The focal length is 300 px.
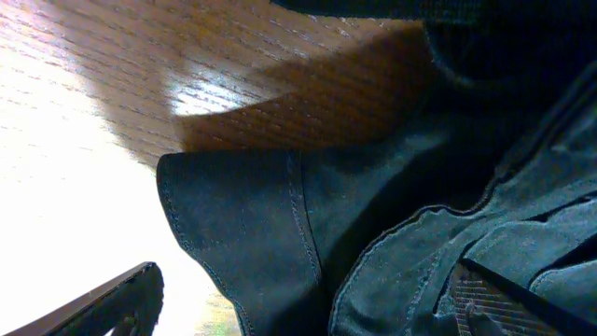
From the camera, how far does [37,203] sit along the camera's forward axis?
0.103 m

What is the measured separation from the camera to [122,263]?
12.8 cm

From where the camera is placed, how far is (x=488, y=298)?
3.02 inches

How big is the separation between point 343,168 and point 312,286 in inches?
1.96

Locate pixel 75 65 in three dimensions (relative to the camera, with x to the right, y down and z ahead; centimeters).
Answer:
(-5.7, -2.6, 7.6)

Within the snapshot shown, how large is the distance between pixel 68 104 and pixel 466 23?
0.108 meters

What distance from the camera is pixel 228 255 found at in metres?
0.101

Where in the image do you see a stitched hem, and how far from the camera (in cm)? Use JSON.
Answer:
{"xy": [298, 201], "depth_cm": 9.7}

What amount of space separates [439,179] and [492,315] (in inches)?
1.49

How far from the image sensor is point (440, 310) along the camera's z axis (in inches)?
4.92

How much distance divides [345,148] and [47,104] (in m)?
0.086

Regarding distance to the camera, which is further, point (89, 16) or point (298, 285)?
point (298, 285)

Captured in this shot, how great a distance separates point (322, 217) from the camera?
3.96 inches

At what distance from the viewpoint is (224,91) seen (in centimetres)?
8.5

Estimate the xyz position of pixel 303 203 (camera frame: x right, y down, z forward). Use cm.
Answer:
(0.1, 1.1, 9.7)

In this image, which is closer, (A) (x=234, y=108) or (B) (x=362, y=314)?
(A) (x=234, y=108)

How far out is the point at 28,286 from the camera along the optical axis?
131 mm

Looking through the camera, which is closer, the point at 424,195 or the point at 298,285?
the point at 424,195
